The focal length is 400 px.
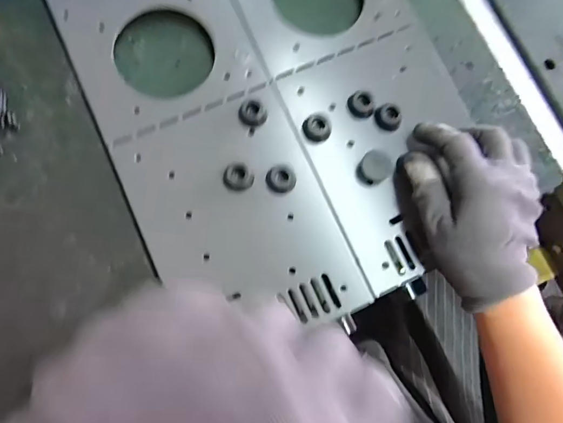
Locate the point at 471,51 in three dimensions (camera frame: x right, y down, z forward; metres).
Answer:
(0.183, -0.154, 0.388)

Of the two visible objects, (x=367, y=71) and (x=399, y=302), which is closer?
(x=367, y=71)

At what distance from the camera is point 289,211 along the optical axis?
0.334 m

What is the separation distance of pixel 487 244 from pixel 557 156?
15.9cm

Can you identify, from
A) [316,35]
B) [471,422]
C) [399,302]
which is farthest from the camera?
[399,302]

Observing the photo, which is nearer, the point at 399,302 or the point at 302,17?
the point at 302,17

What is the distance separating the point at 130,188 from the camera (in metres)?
0.332

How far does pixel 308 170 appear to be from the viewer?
0.341 m

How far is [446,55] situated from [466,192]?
0.164 meters

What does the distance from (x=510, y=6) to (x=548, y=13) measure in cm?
3.9

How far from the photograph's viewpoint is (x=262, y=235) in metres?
0.331

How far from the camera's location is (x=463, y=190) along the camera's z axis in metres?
0.295

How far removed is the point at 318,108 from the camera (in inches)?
13.84

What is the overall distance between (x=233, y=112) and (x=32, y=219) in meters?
0.189

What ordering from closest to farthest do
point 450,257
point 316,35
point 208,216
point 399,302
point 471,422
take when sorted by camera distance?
point 450,257
point 208,216
point 316,35
point 471,422
point 399,302

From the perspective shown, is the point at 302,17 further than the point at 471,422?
No

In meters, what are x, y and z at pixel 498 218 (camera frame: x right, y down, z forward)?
(0.153, 0.005, 0.283)

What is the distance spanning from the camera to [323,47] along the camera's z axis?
36.0 centimetres

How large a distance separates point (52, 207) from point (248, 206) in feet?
0.536

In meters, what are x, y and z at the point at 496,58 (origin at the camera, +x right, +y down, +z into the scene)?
(0.209, -0.148, 0.391)

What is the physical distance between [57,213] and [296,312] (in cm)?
21.4

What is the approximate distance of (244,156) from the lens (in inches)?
13.38

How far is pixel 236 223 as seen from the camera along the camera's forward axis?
1.088ft
